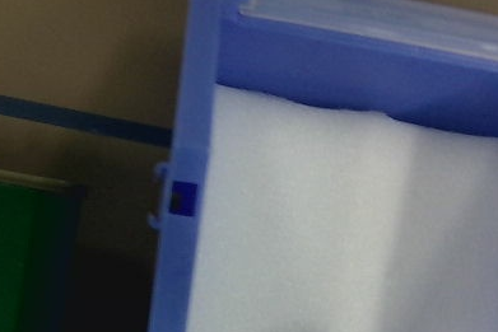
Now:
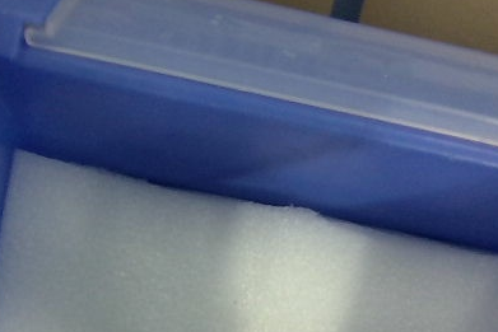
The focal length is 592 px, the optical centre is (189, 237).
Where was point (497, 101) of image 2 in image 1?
[489, 36]
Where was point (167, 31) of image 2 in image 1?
[309, 4]
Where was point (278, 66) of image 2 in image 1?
[370, 21]
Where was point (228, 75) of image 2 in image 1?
[345, 26]
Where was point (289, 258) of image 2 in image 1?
[369, 144]
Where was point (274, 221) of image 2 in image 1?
[359, 122]
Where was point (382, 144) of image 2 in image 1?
[428, 61]
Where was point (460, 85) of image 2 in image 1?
[468, 29]
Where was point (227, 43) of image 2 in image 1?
[341, 10]
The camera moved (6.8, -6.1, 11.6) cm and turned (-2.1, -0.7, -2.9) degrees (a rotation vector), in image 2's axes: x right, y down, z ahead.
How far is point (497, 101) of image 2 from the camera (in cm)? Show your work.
Same point in image 1: (489, 36)
Lens distortion: small
Without the rotation = (489, 36) rotated by (2.1, 0.7, 2.9) degrees = (513, 26)
Disparity in y = 26 - 101 = -75 px
Pixels from centre = 26 - 237 = -211 px
Depth = (focal length * move down - pixels from centre * move ahead) / disparity = (592 * (-6.1) - (-211) * 11.6) / (-75) = (-3611.2 - (-2447.6)) / (-75) = -1163.6 / (-75) = 15.5 cm
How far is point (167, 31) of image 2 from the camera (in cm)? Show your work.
Same point in image 1: (309, 4)
Lens distortion: small
Without the rotation = (309, 4) rotated by (2.1, 0.7, 2.9) degrees = (331, -15)
Disparity in x = 331 - 167 = 164 px
Pixels from centre = 331 - 189 = 142 px
Depth = (focal length * move right - pixels from centre * move ahead) / disparity = (592 * 6.8 - 142 * 11.6) / 164 = (4025.6 - 1647.2) / 164 = 2378.4 / 164 = 14.5 cm
